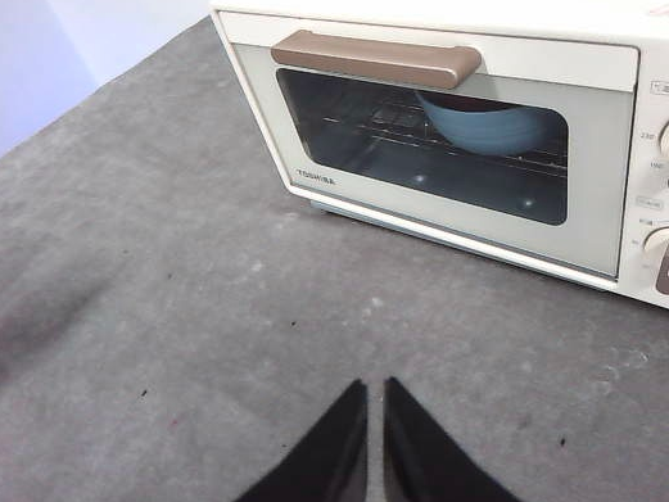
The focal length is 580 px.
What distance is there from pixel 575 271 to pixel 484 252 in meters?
0.067

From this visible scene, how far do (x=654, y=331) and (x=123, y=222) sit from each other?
50.0cm

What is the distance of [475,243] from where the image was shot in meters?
0.424

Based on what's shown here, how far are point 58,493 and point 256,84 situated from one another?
12.77 inches

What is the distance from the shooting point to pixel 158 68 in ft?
2.854

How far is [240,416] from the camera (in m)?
0.411

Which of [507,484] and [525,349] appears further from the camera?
[525,349]

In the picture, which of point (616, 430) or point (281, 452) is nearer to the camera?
point (616, 430)

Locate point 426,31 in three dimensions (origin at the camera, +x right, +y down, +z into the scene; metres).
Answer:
(0.051, -0.121, 0.318)

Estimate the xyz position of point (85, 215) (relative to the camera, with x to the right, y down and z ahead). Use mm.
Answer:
(-267, -39, 645)

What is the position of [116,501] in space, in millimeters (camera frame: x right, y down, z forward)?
(-143, 165, 392)

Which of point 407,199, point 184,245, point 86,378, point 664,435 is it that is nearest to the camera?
point 664,435

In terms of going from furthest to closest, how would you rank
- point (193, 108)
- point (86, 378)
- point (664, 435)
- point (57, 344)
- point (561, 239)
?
point (193, 108) → point (57, 344) → point (86, 378) → point (561, 239) → point (664, 435)

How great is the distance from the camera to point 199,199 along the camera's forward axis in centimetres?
61.0

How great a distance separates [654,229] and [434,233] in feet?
0.542

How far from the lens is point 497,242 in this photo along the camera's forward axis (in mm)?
409

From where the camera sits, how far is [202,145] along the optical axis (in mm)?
685

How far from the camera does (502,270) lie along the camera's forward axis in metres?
0.439

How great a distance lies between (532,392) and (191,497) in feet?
0.750

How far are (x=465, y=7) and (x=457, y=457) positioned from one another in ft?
0.923

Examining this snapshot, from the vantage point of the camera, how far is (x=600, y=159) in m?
0.307

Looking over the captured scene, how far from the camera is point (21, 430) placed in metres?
0.456
